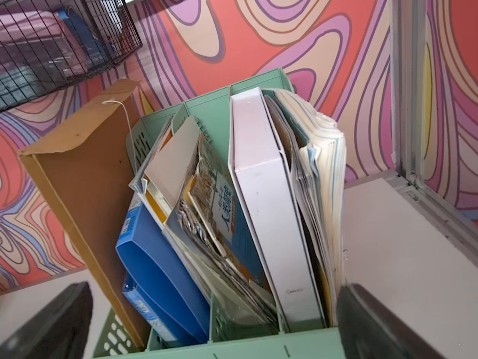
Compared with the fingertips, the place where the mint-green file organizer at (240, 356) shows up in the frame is lower.
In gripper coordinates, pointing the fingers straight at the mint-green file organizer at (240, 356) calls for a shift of 0.022 m to the right and 0.228 m down.
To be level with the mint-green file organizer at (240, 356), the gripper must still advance 0.098 m.
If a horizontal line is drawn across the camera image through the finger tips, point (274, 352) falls below it.
